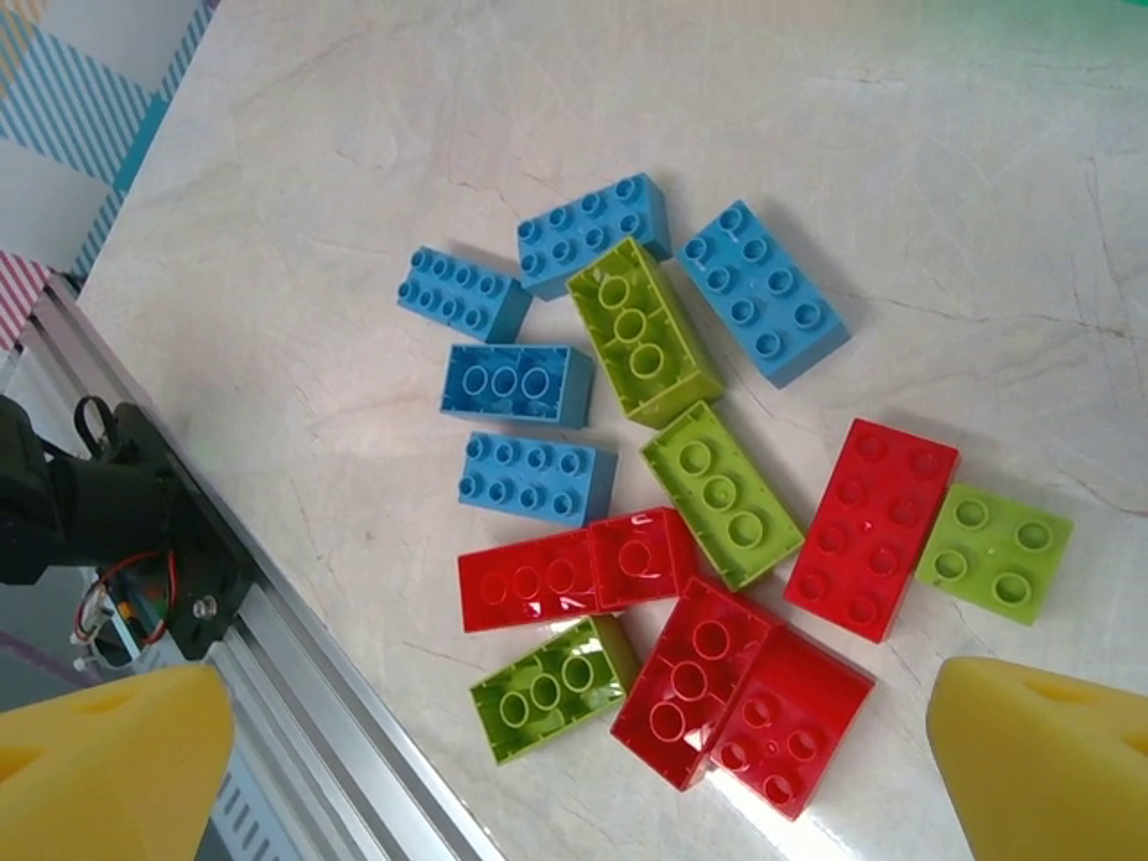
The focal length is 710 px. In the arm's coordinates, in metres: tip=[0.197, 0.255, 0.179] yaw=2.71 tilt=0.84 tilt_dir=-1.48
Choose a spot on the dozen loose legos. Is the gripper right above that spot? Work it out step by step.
Dozen loose legos: at (721, 470)
Where the gripper would land: (822, 643)
Offset right in the picture ≈ -0.029 m
Offset up in the picture ≈ 0.060 m
Picture right, in the arm's axes = (cos(yaw), sin(yaw)) = (cos(2.71), sin(2.71)) = (-0.908, 0.418)
Picture up, in the arm's axes = (-sin(yaw), cos(yaw)) = (-0.418, -0.908)
Move = offset right * picture right + offset up * picture up = -0.029 * (-0.908, 0.418) + 0.060 * (-0.418, -0.908) = (0.001, -0.067) m
Goal = tip + move = (0.197, 0.255) + (0.001, -0.067) = (0.198, 0.188) m
Distance to move = sqrt(0.001^2 + (-0.067)^2) = 0.067 m
Lined up (within 0.02 m)? 0.067 >= 0.02, so no
